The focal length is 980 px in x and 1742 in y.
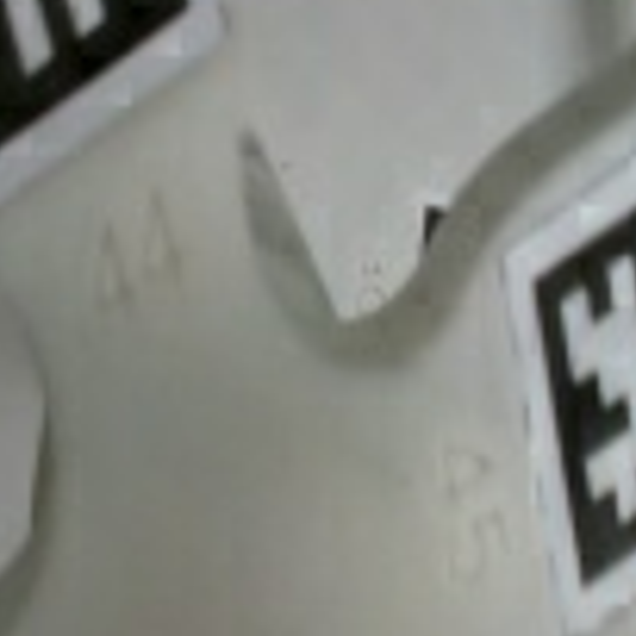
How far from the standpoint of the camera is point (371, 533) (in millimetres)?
95

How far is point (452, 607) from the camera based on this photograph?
0.318 feet

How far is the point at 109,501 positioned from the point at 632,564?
52mm

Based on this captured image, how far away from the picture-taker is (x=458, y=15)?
20.9 cm

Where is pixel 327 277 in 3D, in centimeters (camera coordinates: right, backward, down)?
(0.2, -21.3, -0.5)

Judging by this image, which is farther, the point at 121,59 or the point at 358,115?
the point at 358,115

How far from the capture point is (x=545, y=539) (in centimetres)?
9.8

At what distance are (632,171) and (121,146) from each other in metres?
0.048

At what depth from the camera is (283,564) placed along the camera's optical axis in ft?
0.307

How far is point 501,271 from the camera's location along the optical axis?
0.095 m

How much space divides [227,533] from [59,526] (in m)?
0.016

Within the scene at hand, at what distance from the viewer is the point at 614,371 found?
0.320 feet

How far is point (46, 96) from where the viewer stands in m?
0.084

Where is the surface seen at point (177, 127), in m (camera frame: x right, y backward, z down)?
(-0.012, -0.086, -0.009)

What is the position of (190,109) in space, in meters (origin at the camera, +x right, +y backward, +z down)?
(-0.011, -0.086, -0.010)

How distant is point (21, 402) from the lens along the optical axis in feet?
0.673

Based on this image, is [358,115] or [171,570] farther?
[358,115]

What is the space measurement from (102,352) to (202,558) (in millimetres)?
15

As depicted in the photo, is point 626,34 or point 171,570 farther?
point 626,34
